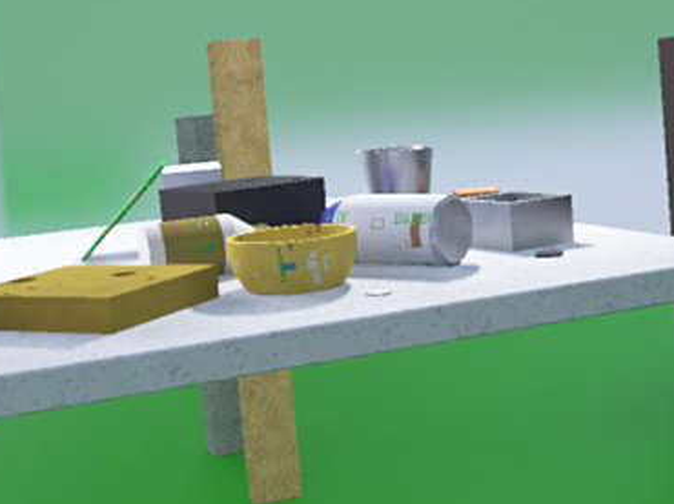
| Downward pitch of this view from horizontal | 8° |
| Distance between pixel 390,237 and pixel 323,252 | 10.9 centimeters |
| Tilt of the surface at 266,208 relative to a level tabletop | 90° |
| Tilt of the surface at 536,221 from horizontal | 90° |
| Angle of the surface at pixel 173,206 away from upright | 0° |
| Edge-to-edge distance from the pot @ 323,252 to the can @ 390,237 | 3.1 centimeters |
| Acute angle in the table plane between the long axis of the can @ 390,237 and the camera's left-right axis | 40° |
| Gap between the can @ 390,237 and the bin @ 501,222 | 5.0 centimeters |
